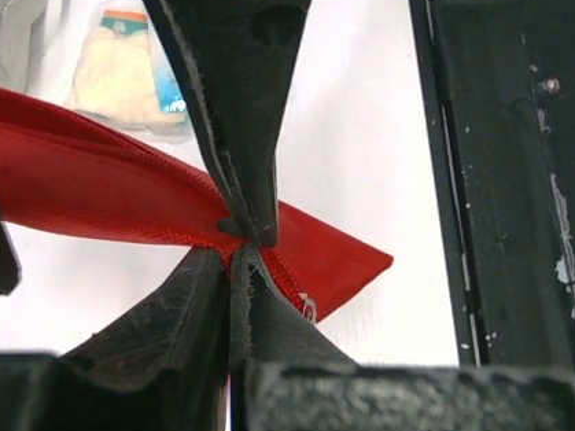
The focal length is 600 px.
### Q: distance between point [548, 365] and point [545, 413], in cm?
38.7 centimeters

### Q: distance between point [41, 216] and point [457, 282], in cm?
30.1 centimeters

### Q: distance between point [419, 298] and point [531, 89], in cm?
18.1 centimeters

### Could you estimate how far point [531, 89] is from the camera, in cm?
44.2 centimeters

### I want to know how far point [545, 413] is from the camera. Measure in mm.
33 millimeters

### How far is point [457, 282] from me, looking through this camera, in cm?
39.5 centimeters

